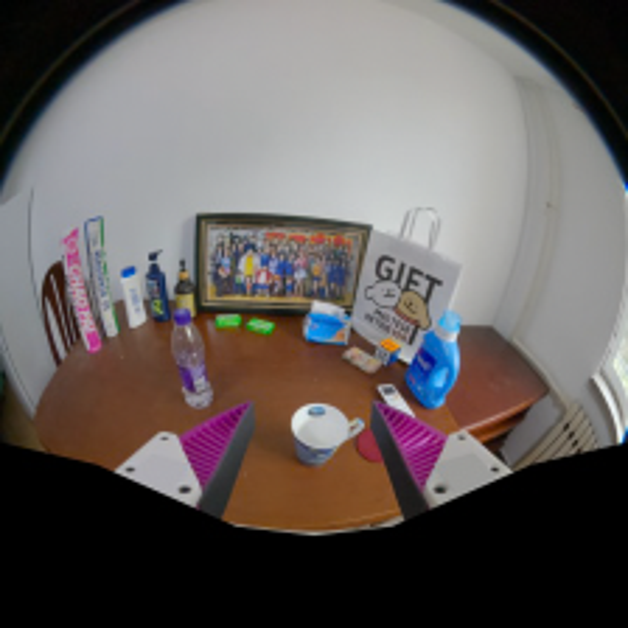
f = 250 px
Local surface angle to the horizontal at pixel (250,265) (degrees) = 80
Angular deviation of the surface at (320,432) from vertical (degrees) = 73
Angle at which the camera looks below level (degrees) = 29
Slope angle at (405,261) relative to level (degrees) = 89
